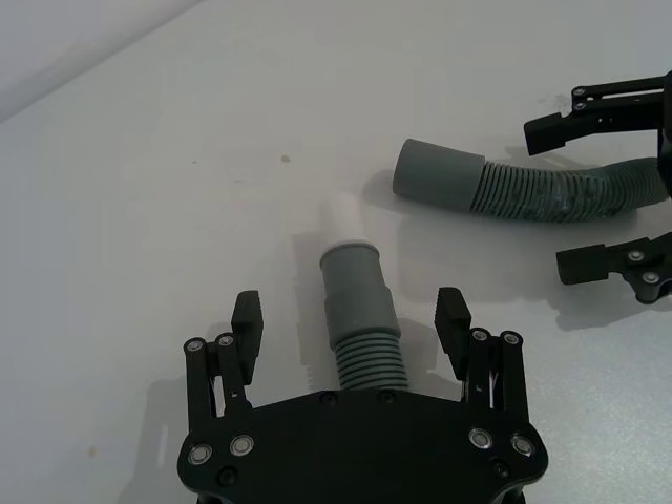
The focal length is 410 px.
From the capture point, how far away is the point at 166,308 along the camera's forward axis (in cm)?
14.5

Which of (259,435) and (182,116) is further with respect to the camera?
(182,116)

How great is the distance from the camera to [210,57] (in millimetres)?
231

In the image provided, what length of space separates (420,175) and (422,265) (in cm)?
3.7

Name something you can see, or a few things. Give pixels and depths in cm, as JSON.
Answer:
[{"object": "tipped hose", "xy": [362, 340], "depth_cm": 13.5}]

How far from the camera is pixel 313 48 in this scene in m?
0.252

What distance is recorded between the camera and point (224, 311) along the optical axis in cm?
14.5

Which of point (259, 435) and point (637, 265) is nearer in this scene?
point (259, 435)

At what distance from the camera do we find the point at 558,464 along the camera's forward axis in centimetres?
12.4

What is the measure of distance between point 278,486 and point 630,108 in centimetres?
18.9

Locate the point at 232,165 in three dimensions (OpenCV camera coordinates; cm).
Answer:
(-4.5, -3.9, 18.2)

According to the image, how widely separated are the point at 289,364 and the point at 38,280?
0.097 metres

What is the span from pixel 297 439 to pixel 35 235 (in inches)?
5.50

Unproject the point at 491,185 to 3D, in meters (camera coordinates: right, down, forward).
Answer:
(0.063, -0.028, 0.167)

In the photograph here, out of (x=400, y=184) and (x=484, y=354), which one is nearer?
(x=484, y=354)

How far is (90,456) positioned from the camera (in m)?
0.117

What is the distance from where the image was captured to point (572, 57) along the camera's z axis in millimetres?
277

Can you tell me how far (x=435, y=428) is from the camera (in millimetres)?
89
